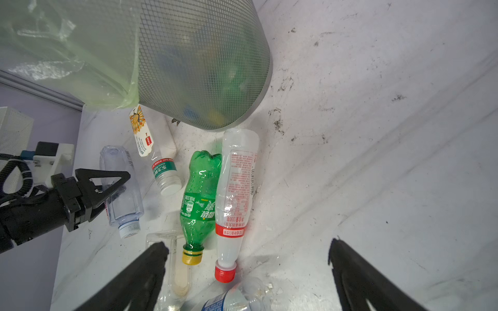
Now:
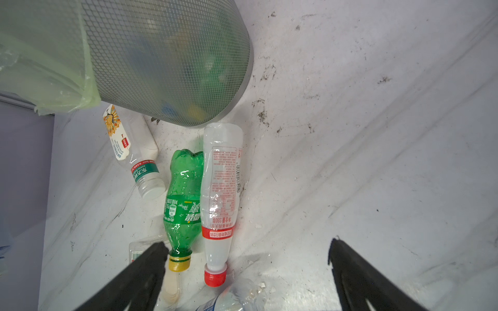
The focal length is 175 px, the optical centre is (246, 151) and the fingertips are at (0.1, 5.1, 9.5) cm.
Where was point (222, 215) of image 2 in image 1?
[236, 215]
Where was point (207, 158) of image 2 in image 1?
[225, 160]
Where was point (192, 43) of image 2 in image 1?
[218, 56]
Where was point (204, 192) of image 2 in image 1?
[220, 191]
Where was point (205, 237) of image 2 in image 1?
[218, 234]
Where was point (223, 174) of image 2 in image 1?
[239, 176]
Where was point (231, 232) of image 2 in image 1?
[242, 232]
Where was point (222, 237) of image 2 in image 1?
[234, 235]
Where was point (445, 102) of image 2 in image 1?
[458, 122]
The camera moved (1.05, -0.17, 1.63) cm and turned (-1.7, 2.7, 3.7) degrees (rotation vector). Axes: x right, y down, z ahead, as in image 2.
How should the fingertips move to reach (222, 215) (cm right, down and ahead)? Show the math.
In image 1: (236, 215)
Lens distortion: small, but non-square pixels can throw off triangulation
Depth ≈ 22.7 cm
Right of the camera ≈ -3.1 cm
Down from the camera ≈ 7.8 cm
Offset = (right, down, depth) - fingertips = (-3.1, 7.8, 22.7) - (0.1, 5.1, 9.5) = (-3.2, 2.7, 13.2) cm
Is that point where the fingertips would close? no
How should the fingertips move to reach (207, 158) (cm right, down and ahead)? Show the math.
In image 1: (225, 160)
Lens distortion: small
Without the rotation = (225, 160) rotated by (1.7, -2.7, -3.7) degrees = (217, 156)
Parallax in x = 217 - 207 = 10 px
Pixels from centre = 217 - 246 = -29 px
Depth = (focal length × move right - pixels from centre × move ahead) / parallax = (175 × 1.05 - (-29) × 1.63) / 10 = (183.75 - (-47.27)) / 10 = 231.02 / 10 = 23.1 cm
Right of the camera = (x - centre x) × depth / focal length = (207 - 246) × 23.1 / 175 = -5.1 cm
Down from the camera = (y - centre y) × depth / focal length = (158 - 151) × 23.1 / 175 = 0.9 cm
Offset = (right, down, depth) - fingertips = (-5.1, 0.9, 23.1) - (0.1, 5.1, 9.5) = (-5.2, -4.2, 13.6) cm
Is that point where the fingertips would close? no
